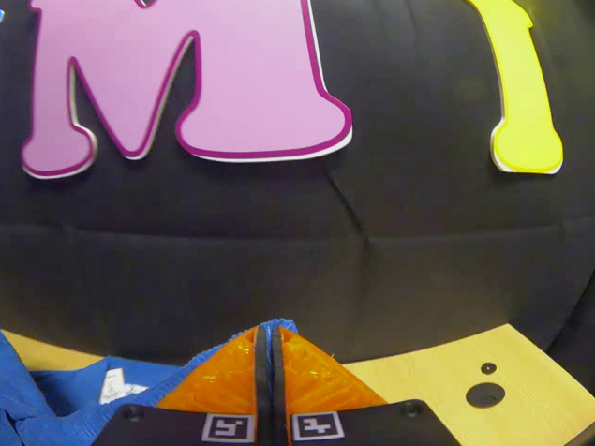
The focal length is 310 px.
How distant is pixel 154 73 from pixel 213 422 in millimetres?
278

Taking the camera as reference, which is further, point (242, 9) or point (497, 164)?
point (497, 164)

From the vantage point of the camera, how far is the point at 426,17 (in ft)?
0.711

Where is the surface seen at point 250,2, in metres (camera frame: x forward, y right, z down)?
(0.197, -0.034, -0.213)

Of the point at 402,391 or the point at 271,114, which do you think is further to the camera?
the point at 402,391

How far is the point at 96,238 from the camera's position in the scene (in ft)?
0.925

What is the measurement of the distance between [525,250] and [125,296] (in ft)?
1.667

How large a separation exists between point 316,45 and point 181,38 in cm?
11.7

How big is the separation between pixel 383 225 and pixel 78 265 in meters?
0.344

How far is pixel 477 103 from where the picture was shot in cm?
25.0

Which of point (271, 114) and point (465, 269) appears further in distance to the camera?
point (465, 269)

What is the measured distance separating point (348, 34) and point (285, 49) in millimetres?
60

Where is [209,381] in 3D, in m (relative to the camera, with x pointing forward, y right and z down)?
(0.090, -0.028, 0.063)

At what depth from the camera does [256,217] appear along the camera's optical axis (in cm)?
27.8

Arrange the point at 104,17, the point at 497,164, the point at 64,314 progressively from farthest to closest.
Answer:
1. the point at 64,314
2. the point at 497,164
3. the point at 104,17

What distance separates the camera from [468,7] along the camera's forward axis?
20.9cm

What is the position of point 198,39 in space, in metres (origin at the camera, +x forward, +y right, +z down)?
(0.208, -0.081, -0.175)

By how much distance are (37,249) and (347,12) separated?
0.460 m

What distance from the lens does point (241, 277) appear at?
0.306 metres

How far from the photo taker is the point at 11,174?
9.54 inches

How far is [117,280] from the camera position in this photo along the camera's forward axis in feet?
1.000

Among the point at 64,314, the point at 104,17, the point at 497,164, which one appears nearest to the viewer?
the point at 104,17

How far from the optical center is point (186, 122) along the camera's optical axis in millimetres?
237
